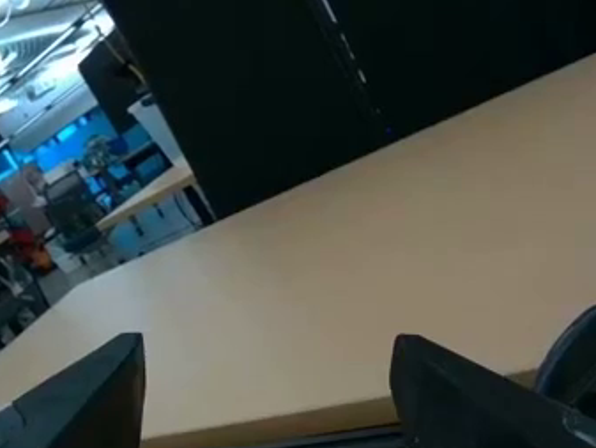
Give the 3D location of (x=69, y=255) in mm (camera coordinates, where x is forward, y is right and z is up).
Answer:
(5312, -2210, -304)

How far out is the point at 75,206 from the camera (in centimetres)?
528.2

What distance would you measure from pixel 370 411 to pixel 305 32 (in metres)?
1.022

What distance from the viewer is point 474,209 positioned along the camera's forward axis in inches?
25.41

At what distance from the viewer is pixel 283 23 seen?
1.276 meters

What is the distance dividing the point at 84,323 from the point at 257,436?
0.755 meters

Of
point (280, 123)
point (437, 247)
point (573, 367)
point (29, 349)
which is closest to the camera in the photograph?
point (573, 367)

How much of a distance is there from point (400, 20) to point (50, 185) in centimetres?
482.3

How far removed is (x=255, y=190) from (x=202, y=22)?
1.334 ft

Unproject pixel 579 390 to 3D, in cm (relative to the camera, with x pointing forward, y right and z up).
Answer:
(31.0, 14.1, -8.5)

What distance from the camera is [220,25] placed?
1.313 metres

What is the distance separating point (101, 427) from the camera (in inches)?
2.94

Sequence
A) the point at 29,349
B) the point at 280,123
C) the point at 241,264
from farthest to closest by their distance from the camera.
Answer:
the point at 280,123 → the point at 29,349 → the point at 241,264

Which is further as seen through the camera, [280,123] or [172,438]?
[280,123]

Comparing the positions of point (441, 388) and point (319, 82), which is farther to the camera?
point (319, 82)

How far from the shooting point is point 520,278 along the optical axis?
0.462 metres

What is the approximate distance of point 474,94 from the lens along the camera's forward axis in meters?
1.219

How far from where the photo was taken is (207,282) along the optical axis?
91.9cm

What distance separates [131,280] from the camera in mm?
1239

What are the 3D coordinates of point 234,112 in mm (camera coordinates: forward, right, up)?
(1368, -155, 261)

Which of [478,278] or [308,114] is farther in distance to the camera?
[308,114]

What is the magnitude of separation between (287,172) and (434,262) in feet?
2.735

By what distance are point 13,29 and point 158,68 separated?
5.148 meters
